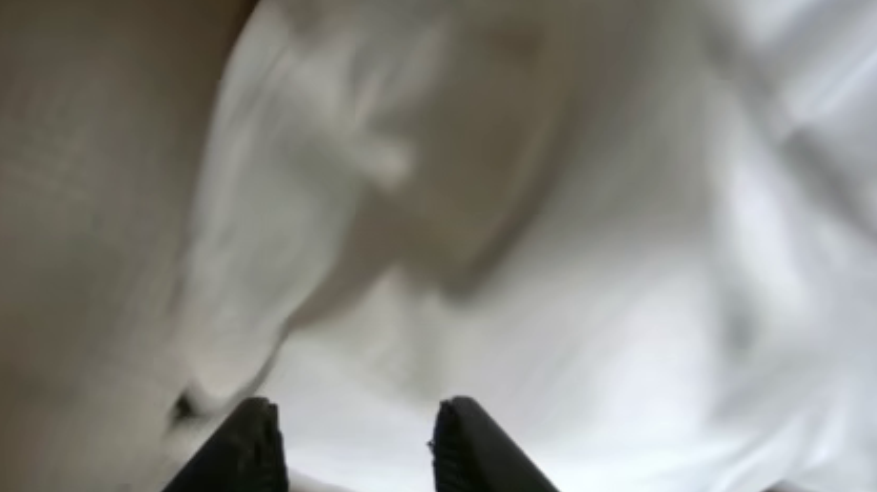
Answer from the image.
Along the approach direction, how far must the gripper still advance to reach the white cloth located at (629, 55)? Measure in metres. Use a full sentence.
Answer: Moving straight along its axis, the tool tip reaches the level of the white cloth located at (629, 55) after 0.091 metres.
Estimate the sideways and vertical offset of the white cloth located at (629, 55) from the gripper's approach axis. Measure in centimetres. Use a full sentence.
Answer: The in-plane displacement from the gripper axis to the white cloth located at (629, 55) amounts to 6.5 centimetres right and 2.9 centimetres up.
